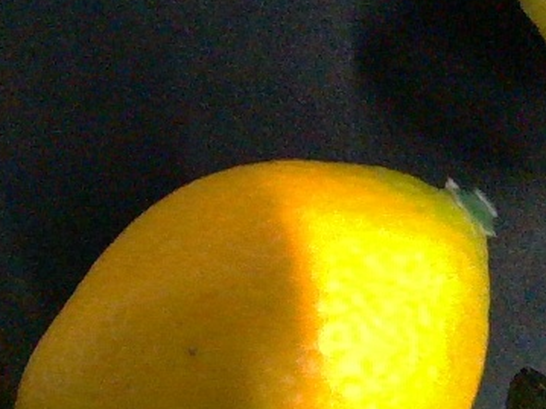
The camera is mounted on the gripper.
Operator: How much should the end effector move right or left, up or down, and forward or back to get to the lemon at (x=254, y=379) in centimetres?
Robot: 0.2 cm to the left, 2.1 cm up and 2.1 cm back
